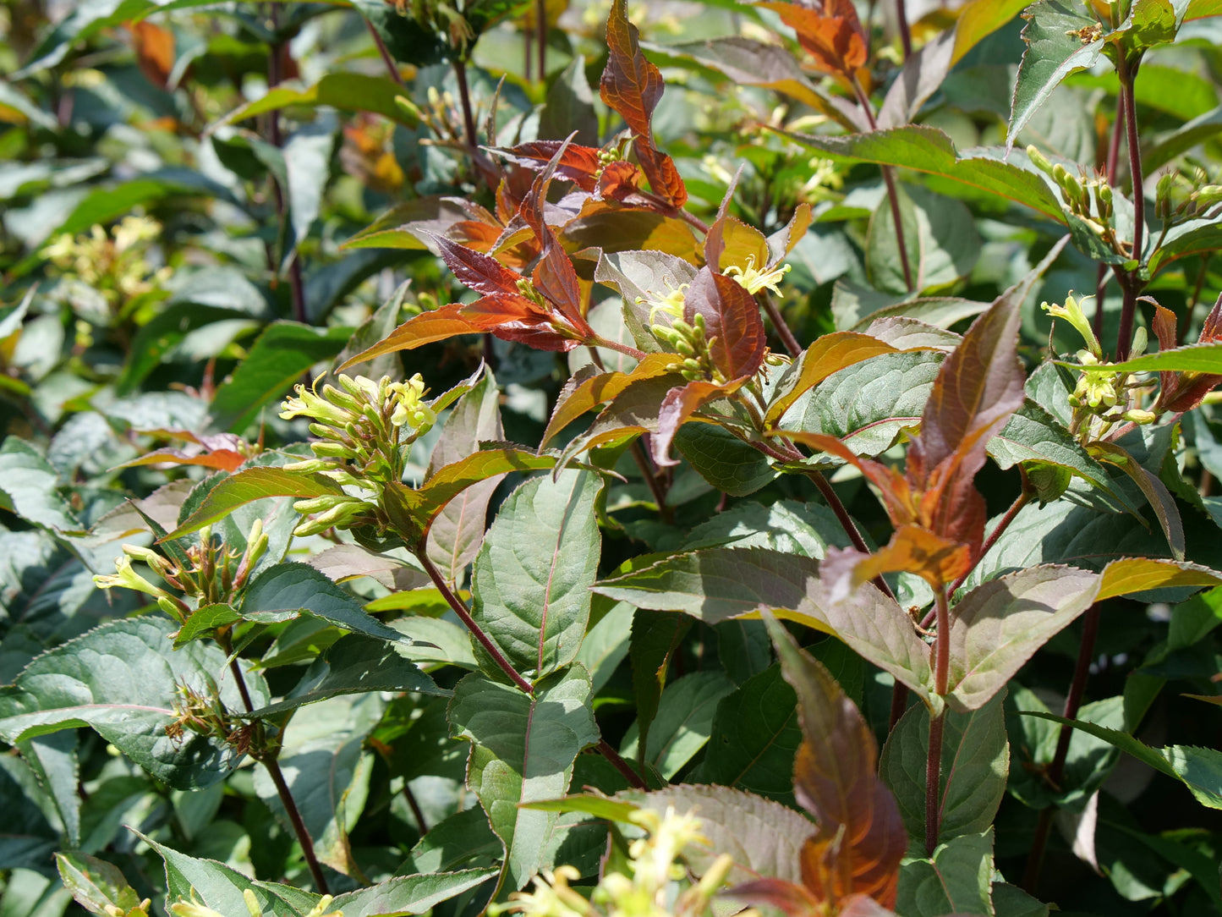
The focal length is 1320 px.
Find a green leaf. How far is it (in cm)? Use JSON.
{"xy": [945, 161], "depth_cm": 34.4}
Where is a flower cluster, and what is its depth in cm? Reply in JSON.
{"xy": [191, 573], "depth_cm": 34.7}
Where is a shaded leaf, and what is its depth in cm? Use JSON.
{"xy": [523, 755], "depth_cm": 29.9}
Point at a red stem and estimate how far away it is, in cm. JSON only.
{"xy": [887, 181], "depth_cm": 44.0}
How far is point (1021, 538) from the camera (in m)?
0.339
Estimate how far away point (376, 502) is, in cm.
30.9
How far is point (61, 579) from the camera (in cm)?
46.3
